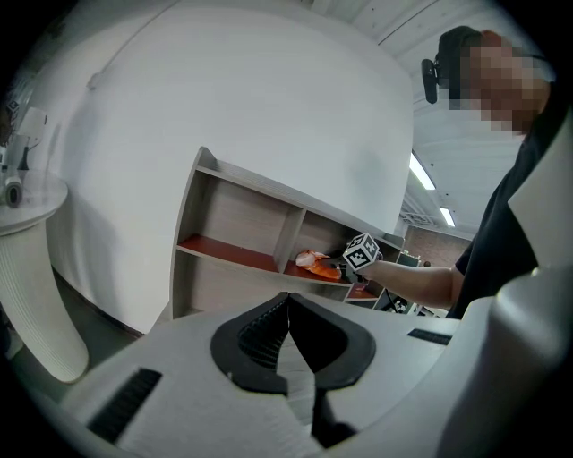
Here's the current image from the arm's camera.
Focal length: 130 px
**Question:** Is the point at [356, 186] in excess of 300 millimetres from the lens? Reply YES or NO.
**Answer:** YES

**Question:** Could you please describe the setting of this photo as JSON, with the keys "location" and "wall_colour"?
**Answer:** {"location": "indoors", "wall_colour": "white"}

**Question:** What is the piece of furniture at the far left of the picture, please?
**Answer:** A round white table

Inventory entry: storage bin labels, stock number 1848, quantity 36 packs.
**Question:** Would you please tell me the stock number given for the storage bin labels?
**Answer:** The stock number for the storage bin labels is 1848.

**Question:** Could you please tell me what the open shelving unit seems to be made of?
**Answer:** Wood or wood-effect board

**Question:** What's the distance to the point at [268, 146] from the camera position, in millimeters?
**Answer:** Around 431 millimetres

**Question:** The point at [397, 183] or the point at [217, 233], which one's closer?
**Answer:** The point at [217, 233]

